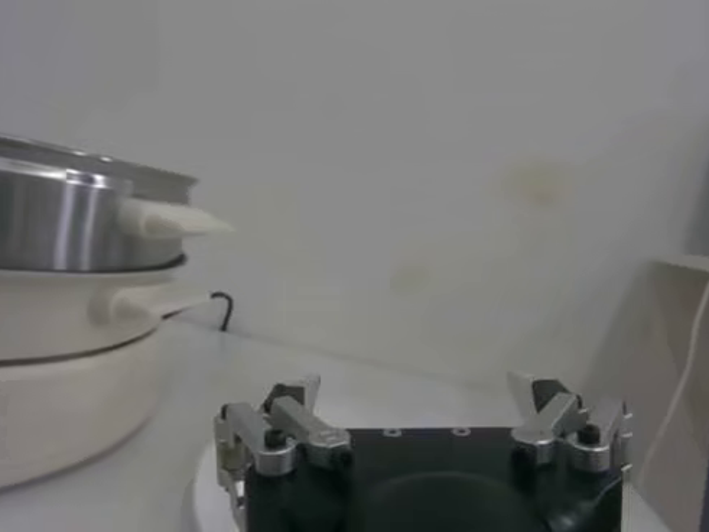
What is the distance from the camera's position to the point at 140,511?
325mm

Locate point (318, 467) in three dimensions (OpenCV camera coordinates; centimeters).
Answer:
(-1.1, 6.3, 14.9)

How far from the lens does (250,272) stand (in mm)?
743

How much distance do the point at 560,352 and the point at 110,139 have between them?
2.520 ft

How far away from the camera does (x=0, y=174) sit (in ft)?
0.919

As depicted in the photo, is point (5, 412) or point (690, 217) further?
point (690, 217)

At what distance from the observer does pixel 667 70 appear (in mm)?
698

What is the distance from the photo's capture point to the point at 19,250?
289 millimetres

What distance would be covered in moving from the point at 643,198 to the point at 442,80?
1.197ft

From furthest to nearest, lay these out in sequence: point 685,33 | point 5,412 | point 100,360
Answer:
point 685,33, point 100,360, point 5,412

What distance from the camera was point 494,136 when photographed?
0.714 metres

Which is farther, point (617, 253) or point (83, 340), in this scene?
point (617, 253)

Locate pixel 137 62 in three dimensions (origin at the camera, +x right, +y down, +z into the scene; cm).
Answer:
(-31.8, -29.9, 73.1)

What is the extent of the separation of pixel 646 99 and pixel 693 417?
50.0cm

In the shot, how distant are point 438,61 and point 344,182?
0.753ft

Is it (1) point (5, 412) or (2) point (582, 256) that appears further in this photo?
(2) point (582, 256)

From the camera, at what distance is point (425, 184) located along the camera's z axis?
723mm

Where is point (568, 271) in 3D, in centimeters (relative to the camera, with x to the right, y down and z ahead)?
(33.8, 0.8, 72.5)

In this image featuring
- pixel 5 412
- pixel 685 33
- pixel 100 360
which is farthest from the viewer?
pixel 685 33

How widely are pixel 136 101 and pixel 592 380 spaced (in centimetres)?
82.9

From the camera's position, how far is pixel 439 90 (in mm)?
712

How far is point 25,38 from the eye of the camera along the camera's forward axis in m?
0.738

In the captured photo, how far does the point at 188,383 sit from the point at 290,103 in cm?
42.6
